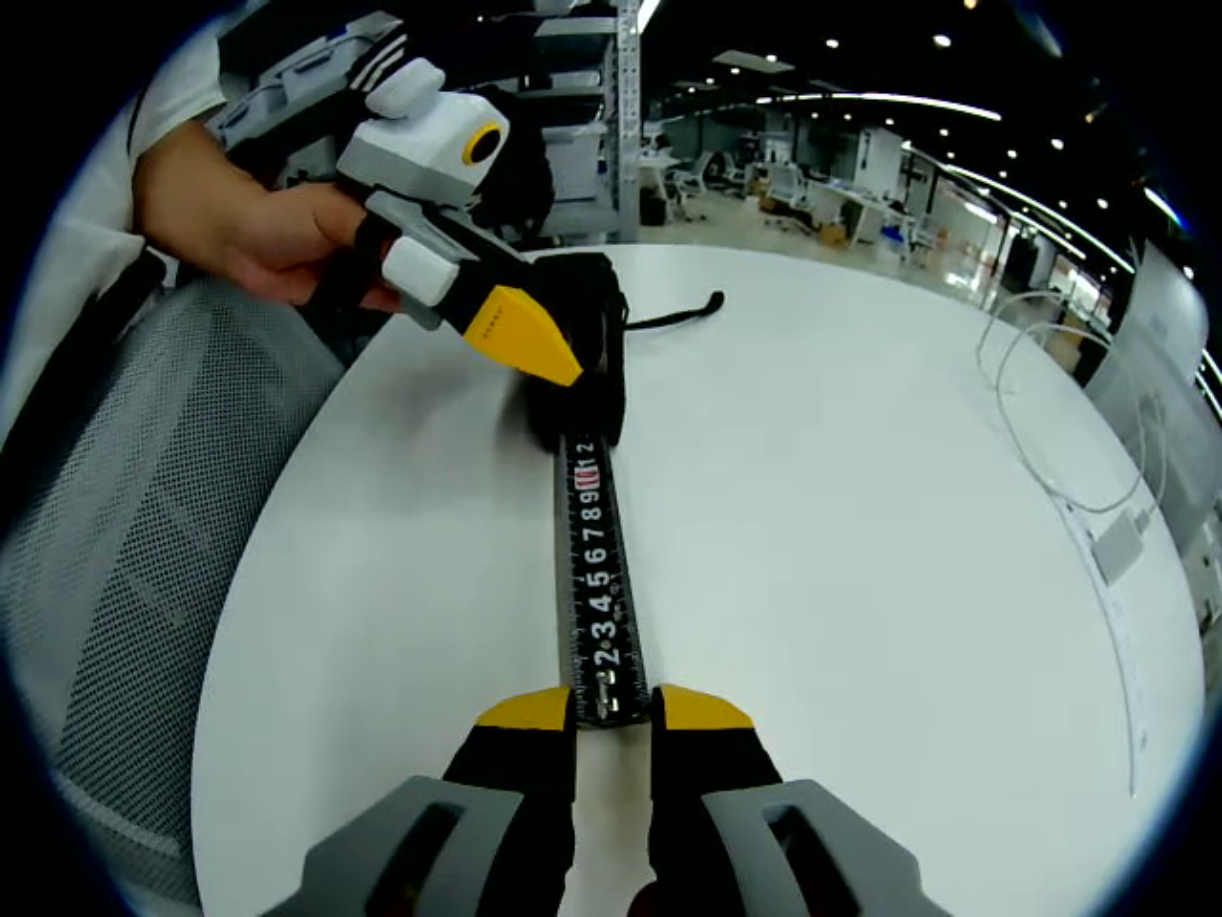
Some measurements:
(1) Depth to the small dark tape measure, please.
A) 73 mm
B) 40 mm
C) 130 mm
Solution: C) 130 mm
(2) How much jaw opening does the small dark tape measure require?
A) 23 mm
B) 36 mm
Solution: A) 23 mm
